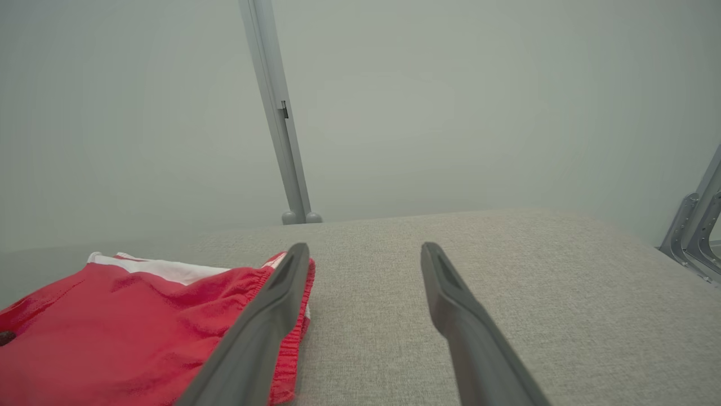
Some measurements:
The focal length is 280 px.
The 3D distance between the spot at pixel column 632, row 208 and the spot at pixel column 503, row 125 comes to 43.1 cm.
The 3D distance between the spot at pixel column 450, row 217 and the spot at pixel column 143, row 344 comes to 35.3 cm.
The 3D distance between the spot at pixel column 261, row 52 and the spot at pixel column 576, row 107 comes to 66.1 cm.
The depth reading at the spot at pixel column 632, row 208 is 68.4 cm.
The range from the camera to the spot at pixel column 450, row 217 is 38.1 cm.
